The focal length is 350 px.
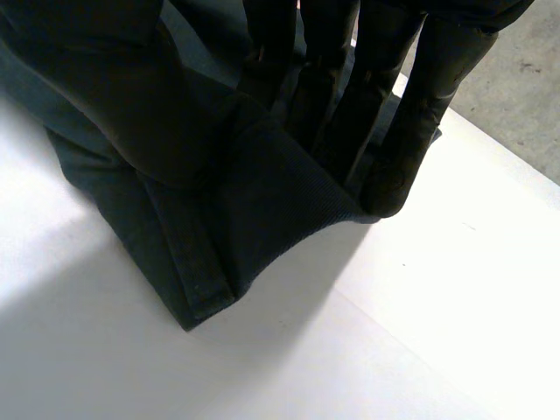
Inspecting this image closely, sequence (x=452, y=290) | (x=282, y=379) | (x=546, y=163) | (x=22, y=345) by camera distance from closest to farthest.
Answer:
(x=22, y=345) < (x=282, y=379) < (x=452, y=290) < (x=546, y=163)

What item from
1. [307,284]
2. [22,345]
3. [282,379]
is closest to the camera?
[22,345]

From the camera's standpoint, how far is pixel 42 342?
99 millimetres

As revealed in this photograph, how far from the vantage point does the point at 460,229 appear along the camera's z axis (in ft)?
0.860

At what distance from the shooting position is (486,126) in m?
0.578

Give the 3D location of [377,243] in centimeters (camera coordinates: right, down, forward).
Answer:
(6.0, 2.2, 20.4)

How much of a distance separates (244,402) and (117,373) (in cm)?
4.2

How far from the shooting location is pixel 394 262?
0.650ft

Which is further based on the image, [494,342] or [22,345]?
[494,342]

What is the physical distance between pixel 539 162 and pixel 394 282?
0.543m

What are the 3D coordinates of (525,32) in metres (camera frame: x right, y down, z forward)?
(0.367, -0.258, 0.505)

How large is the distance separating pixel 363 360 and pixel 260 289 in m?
0.052

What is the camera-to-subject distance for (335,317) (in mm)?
153

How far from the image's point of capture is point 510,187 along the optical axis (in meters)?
0.411

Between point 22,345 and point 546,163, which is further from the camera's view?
point 546,163

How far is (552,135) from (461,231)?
0.429 metres

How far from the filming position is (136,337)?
0.365 feet

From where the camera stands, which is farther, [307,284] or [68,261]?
[307,284]

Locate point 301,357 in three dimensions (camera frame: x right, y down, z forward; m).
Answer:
(0.009, 0.058, 0.133)

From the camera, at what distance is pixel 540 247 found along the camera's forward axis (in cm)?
31.6

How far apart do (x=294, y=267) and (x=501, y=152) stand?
51.2 centimetres

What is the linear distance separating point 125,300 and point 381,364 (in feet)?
0.348

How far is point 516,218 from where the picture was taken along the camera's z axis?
0.341 metres
